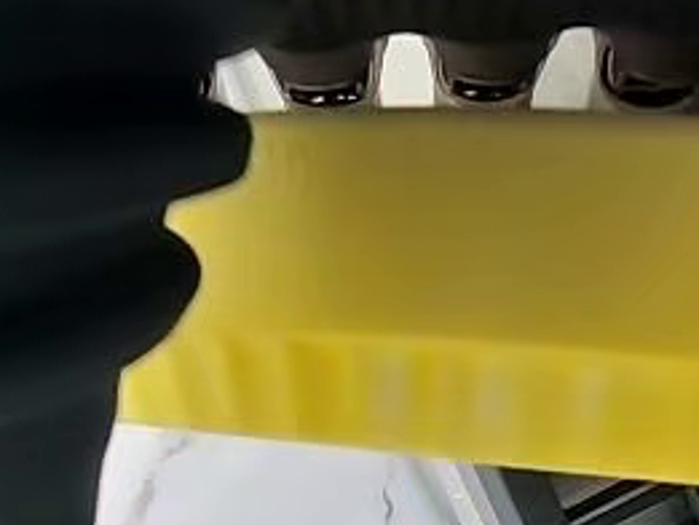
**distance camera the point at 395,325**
11.0 centimeters

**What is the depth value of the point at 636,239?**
9.9 centimeters

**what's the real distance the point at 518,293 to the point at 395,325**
1.7 centimeters

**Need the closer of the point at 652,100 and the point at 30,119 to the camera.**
the point at 30,119

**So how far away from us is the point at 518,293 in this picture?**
10.4 centimeters

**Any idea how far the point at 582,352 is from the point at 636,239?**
1.5 centimeters

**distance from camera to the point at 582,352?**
10.2 centimeters

